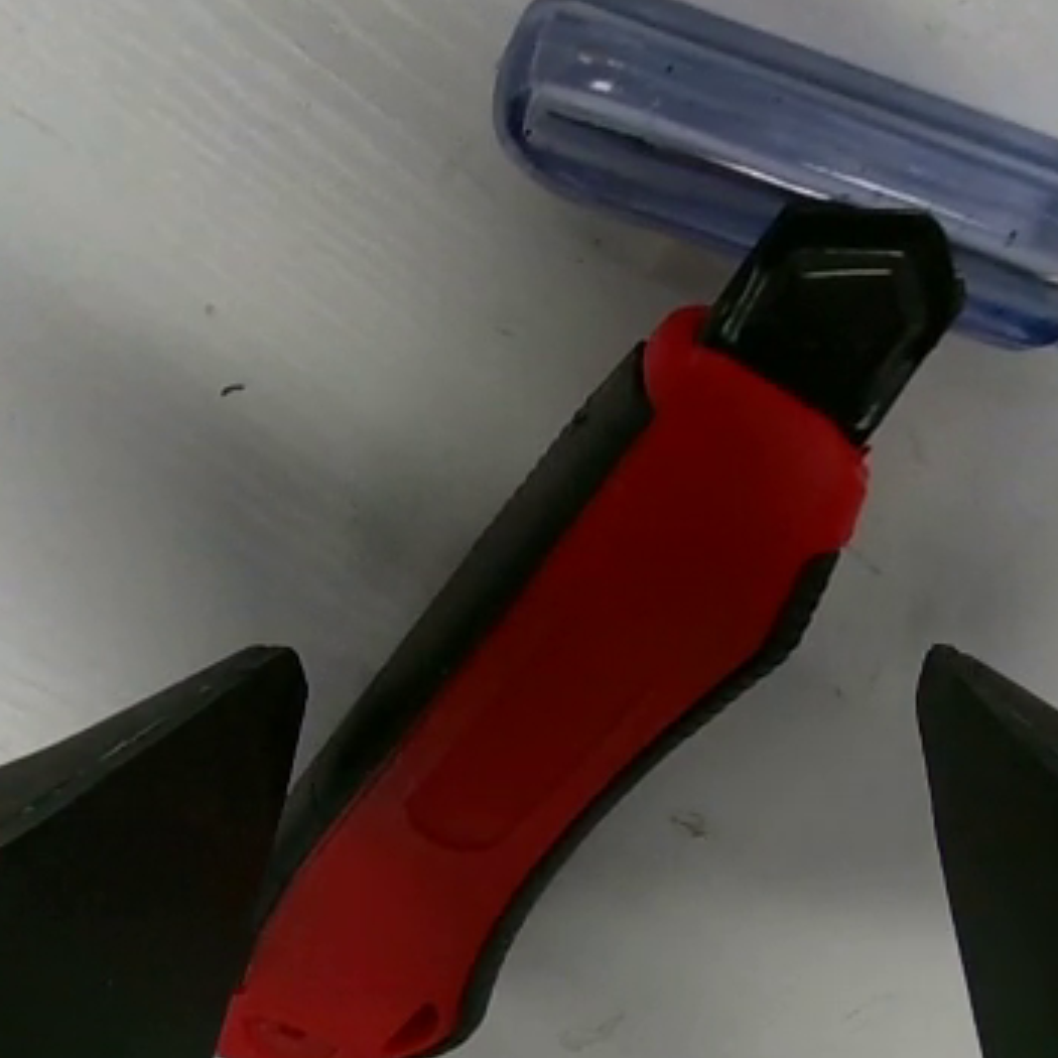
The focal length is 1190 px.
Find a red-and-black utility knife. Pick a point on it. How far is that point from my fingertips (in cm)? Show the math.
Where the fingertips would meet: pixel (606, 678), depth ≈ 14.9 cm
Red-and-black utility knife: pixel (651, 572), depth ≈ 12.1 cm
Forward = object depth - fingertip depth = 12.1 - 14.9 = -2.8 cm
Right of the fingertips ≈ 0.6 cm
Down from the fingertips ≈ -1.4 cm
Straight-line distance = √(forward² + right² + down²) = √((-2.8)² + 0.6² + (-1.4)²) = 3.2 cm
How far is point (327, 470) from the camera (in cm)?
14.5
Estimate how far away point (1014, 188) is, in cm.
11.0
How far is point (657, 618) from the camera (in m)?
0.12
